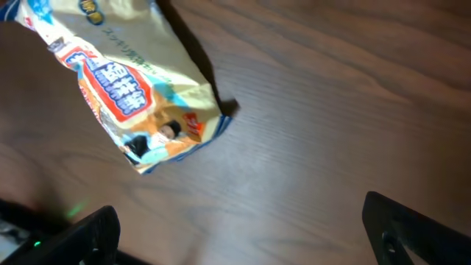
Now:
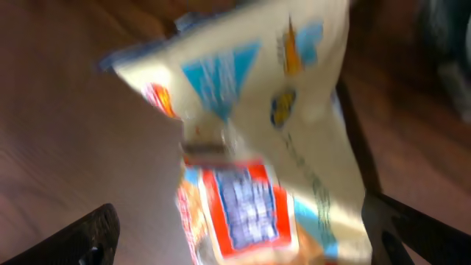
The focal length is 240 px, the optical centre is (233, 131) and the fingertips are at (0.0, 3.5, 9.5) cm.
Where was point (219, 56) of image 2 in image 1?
out of view
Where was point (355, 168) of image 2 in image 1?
[178, 46]
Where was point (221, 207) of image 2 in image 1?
[101, 87]
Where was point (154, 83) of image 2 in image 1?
[25, 17]
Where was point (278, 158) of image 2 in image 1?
[98, 42]
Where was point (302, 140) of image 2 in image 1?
[122, 31]
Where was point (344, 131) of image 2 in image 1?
[160, 22]
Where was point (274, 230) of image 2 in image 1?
[144, 98]
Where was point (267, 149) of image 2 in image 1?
[88, 37]
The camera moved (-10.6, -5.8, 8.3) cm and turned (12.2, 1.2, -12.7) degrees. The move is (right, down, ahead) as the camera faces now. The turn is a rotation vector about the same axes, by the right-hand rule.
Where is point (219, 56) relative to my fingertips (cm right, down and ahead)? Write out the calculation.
Match in image 1: out of view, so can't triangulate
Depth ≈ 8.8 cm
Right of the camera = (x − centre x) × depth / focal length = (219 − 233) × 8.8 / 240 = -0.5 cm
Down from the camera = (y − centre y) × depth / focal length = (56 − 131) × 8.8 / 240 = -2.8 cm
Offset = (right, down, depth) − fingertips = (-0.5, -2.8, 8.8) − (0.0, 3.5, 9.5) = (-0.5, -6.3, -0.7) cm
Between the fingers? no
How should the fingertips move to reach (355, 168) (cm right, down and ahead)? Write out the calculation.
Match in image 1: (178, 46)
Lens distortion: small
With the camera's turn undone = (178, 46) rotated by (-12.2, -1.2, 12.7) degrees = (189, 90)
Parallax in x = 189 − 355 = -166 px
Pixels from centre = 189 − 233 = -44 px
Depth = (focal length × move right − pixels from centre × move ahead) / parallax = (240 × (-10.6) − (-44) × 8.3) / (-166) = (-2544 − (-365.2)) / (-166) = -2178.8 / (-166) = 13.1 cm
Right of the camera = (x − centre x) × depth / focal length = (355 − 233) × 13.1 / 240 = 6.7 cm
Down from the camera = (y − centre y) × depth / focal length = (168 − 131) × 13.1 / 240 = 2.0 cm
Offset = (right, down, depth) − fingertips = (6.7, 2.0, 13.1) − (0.0, 3.5, 9.5) = (6.7, -1.5, 3.6) cm
Between the fingers? no
